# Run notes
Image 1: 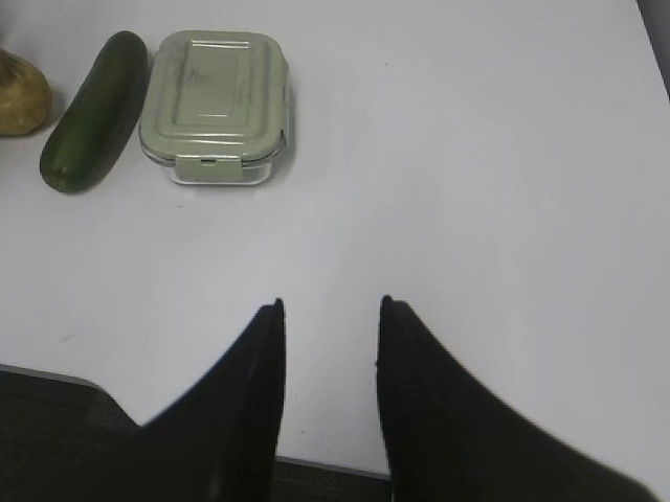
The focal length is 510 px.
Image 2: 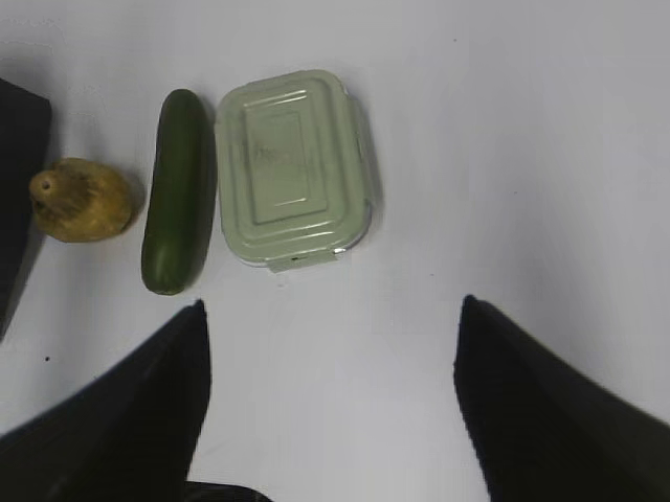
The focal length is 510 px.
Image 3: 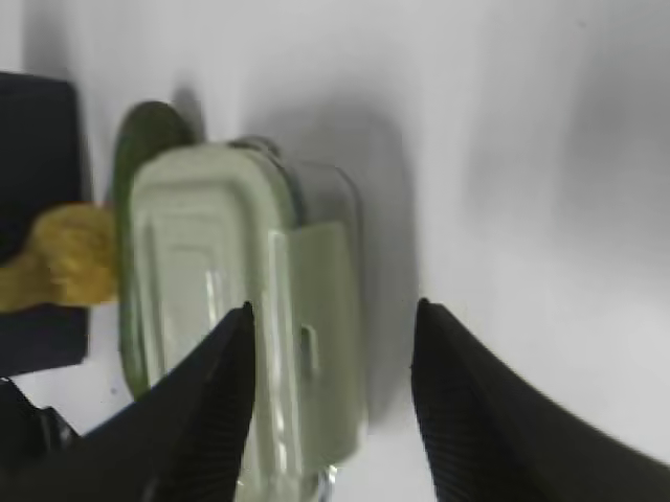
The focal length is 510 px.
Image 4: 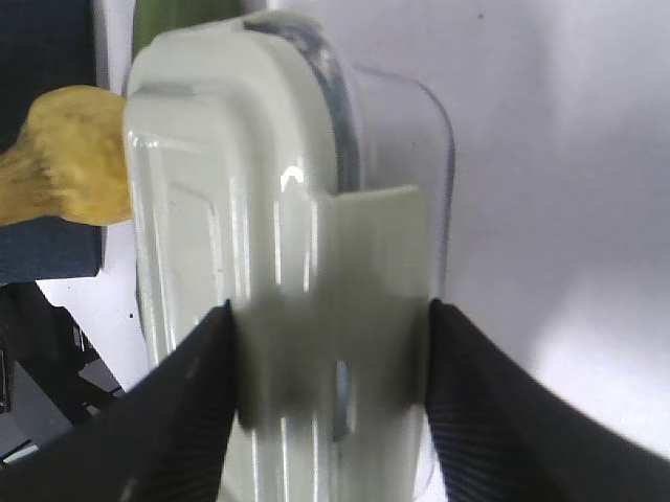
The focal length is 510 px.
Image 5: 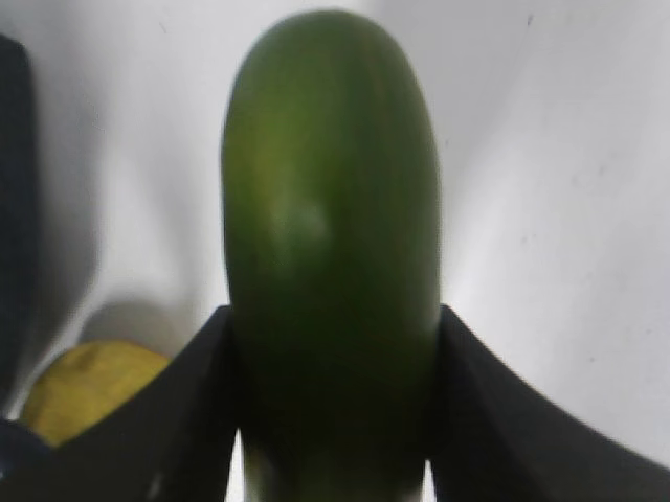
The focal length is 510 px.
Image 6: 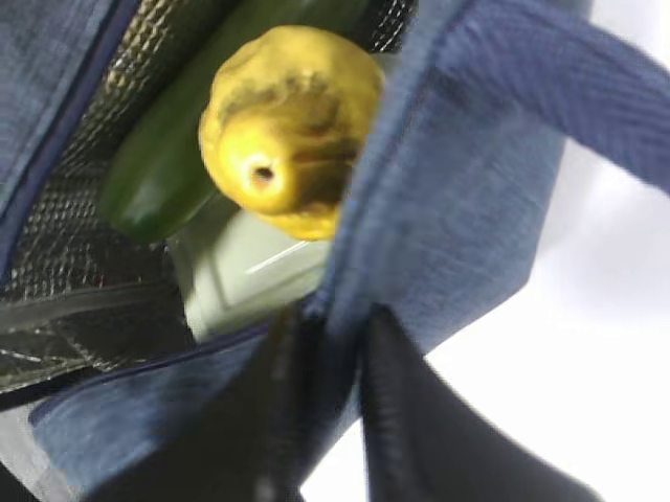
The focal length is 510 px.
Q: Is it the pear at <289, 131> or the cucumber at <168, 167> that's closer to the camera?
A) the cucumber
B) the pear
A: B) the pear
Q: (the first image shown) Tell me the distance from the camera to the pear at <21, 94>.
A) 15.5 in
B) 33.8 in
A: A) 15.5 in
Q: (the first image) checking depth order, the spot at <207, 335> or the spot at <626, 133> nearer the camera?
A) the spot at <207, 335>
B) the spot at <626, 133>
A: A) the spot at <207, 335>
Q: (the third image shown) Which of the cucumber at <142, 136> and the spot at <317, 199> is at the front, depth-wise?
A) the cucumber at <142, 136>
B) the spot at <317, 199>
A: B) the spot at <317, 199>
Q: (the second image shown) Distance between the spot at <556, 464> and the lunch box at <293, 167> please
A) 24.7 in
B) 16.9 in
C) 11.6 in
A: C) 11.6 in
